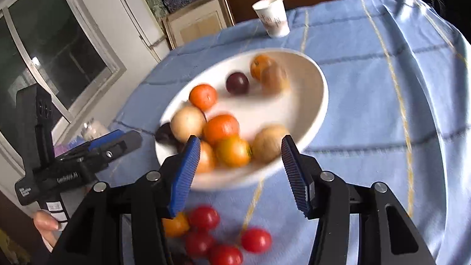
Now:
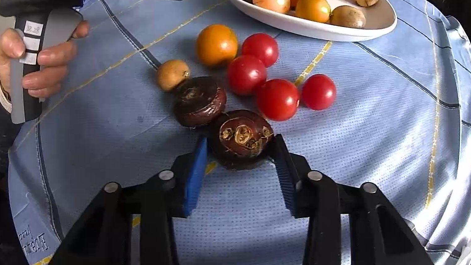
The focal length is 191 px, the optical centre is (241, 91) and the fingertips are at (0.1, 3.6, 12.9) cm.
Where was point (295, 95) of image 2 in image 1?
[234, 255]
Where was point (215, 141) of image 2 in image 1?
out of view
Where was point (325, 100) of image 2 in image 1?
[262, 248]
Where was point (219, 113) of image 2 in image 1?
out of view
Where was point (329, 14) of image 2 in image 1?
[248, 153]
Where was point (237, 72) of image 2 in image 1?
[191, 246]
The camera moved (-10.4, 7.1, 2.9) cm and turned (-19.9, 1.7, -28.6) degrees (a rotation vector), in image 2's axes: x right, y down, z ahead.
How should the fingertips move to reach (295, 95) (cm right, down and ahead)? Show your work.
Match in image 1: (234, 255)
Lens distortion: too large to triangulate
Depth ≈ 12.5 cm
Right of the camera = (x − centre x) × depth ÷ focal length = (295 − 241) × 12.5 ÷ 191 = 3.5 cm
Down from the camera = (y − centre y) × depth ÷ focal length = (95 − 91) × 12.5 ÷ 191 = 0.3 cm
From the fingertips = (right, down, depth) − fingertips = (3.5, 0.3, 12.5) − (0.1, 3.6, 12.9) = (3.4, -3.3, -0.4) cm
Between the fingers? no
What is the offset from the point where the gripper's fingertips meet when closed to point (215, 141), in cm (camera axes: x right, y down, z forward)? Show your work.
Match in image 1: out of view, so can't triangulate
Depth ≈ 11.2 cm
Right of the camera ≈ -1.6 cm
Down from the camera ≈ 3.1 cm
From the fingertips = (right, down, depth) − fingertips = (-1.6, 3.1, 11.2) − (0.1, 3.6, 12.9) = (-1.7, -0.5, -1.7) cm
Between the fingers? maybe
